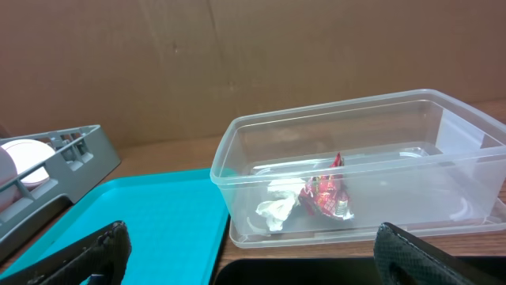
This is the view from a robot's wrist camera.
- the teal tray at (x=169, y=206) side relative to gripper (left/right): left
- fingers to the teal tray at (x=169, y=206) forward along the gripper's axis (cm): 27.3
- the red wrapper at (x=324, y=198) side relative to gripper (left/right): right
- gripper advance to level with the red wrapper at (x=324, y=198) (cm): 15.9
